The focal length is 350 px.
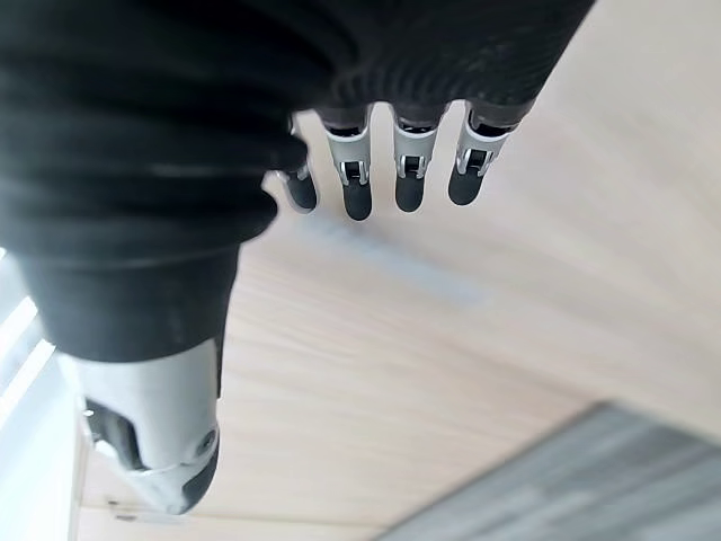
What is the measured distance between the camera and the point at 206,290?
6.8 cm

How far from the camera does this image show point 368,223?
372mm

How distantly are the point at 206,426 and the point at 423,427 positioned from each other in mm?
588

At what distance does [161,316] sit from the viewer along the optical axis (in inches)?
2.57

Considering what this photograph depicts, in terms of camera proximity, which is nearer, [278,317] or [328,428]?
[278,317]

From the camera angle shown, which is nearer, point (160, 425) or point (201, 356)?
point (201, 356)

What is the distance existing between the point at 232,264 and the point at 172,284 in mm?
12

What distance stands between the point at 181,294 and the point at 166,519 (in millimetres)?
1007

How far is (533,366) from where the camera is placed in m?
0.544

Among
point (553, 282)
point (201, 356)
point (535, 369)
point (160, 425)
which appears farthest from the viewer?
point (535, 369)

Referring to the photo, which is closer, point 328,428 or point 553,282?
point 553,282

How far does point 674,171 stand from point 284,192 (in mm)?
395

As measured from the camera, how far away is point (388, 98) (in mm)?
76

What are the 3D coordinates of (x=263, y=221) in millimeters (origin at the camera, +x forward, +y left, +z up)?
(65, 14, 12)

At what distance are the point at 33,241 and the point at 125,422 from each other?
0.226 ft

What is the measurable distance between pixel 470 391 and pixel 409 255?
301 millimetres

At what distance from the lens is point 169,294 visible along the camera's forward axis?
63 mm

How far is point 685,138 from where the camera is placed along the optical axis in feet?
1.098

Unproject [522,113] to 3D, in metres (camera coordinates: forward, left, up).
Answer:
(0.140, -0.071, 0.068)

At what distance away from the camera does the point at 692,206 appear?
0.382m

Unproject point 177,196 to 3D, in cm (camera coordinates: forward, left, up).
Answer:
(5.3, 2.4, 1.3)

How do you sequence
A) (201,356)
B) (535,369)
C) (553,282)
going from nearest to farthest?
1. (201,356)
2. (553,282)
3. (535,369)

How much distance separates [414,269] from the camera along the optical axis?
41.3cm
